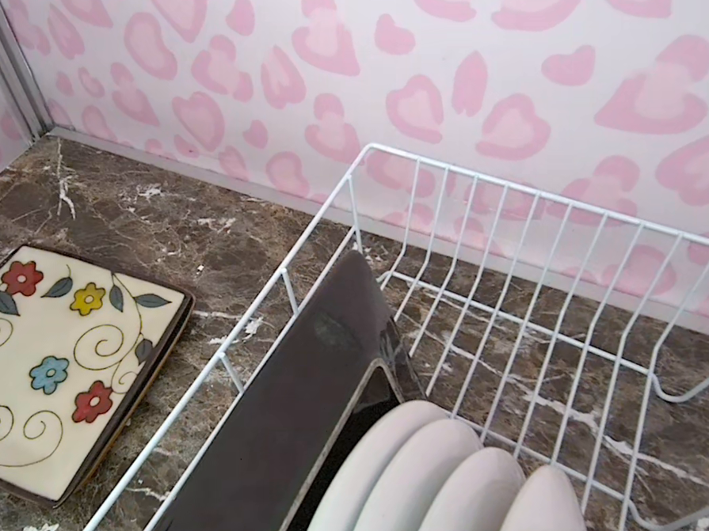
<question>What's the length of the vector from point (649, 359) to point (227, 440) in meters?</question>
<answer>0.421 meters</answer>
<question>what is distance of point (227, 440) to the camera
Measure in meters.</question>
<answer>0.205 meters</answer>
<question>Find the distance between point (258, 453) and the camera. Measure in meters.</question>
<answer>0.208 meters</answer>
<question>Which one's further back, point (135, 482) or point (439, 331)?</question>
<answer>point (439, 331)</answer>
<question>Distance of point (299, 118) from the lens in meters?</question>
<answer>0.582 meters</answer>
<question>Would you say point (319, 343) is behind point (649, 359), depth-wise, from the camera's view?</question>
<answer>no</answer>
<question>How far is point (258, 453) to point (439, 331) in meters?</question>
<answer>0.325 meters</answer>
<question>Estimate, in the real 3D scene, the distance from point (299, 118) to point (135, 482). Measure in meters.</question>
<answer>0.378 meters</answer>
